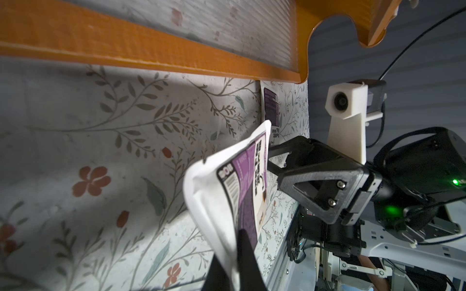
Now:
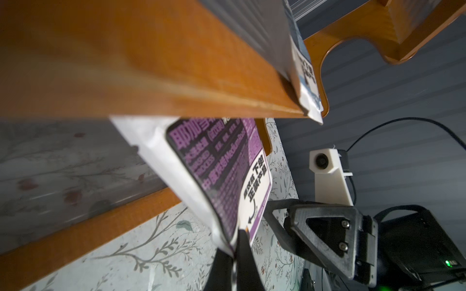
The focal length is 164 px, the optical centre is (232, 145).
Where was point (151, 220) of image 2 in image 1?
[221, 80]
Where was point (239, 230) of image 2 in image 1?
on the gripper
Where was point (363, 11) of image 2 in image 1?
out of view
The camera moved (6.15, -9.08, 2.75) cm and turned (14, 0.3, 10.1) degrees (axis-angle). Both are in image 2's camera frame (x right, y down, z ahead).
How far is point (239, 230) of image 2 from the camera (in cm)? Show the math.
In image 1: it moves with the camera, so can't triangulate
Depth: about 9.1 cm
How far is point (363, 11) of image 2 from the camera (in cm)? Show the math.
In image 1: out of view, so can't triangulate
Depth: about 26.8 cm
